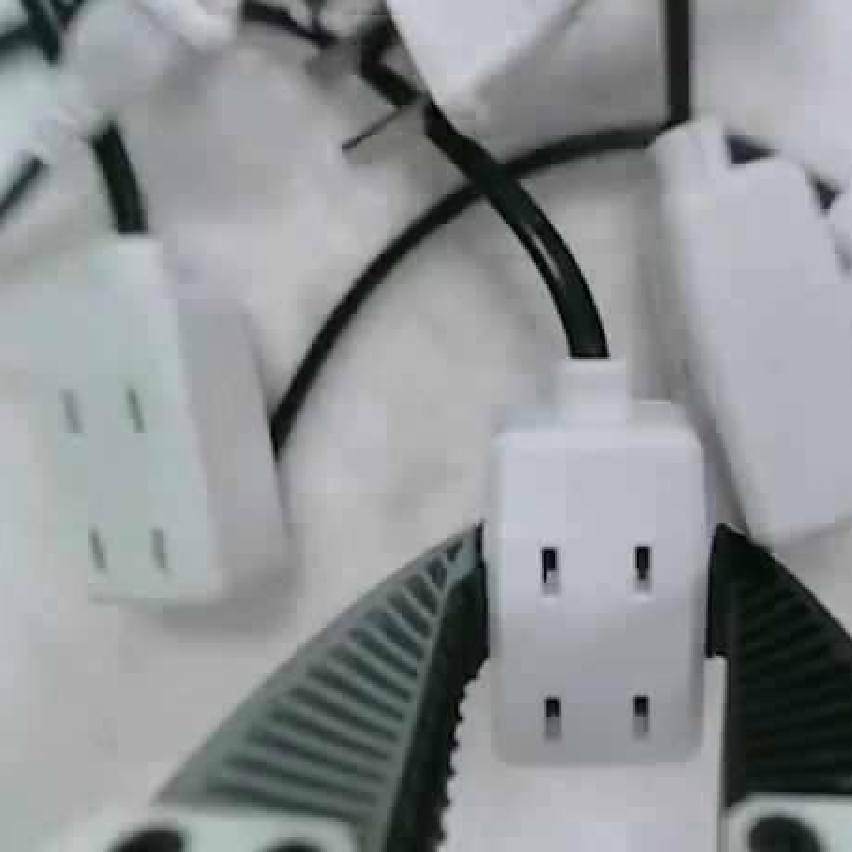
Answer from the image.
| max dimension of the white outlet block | 5 cm |
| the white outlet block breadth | 3 cm |
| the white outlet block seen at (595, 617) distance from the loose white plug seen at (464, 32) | 8 cm |
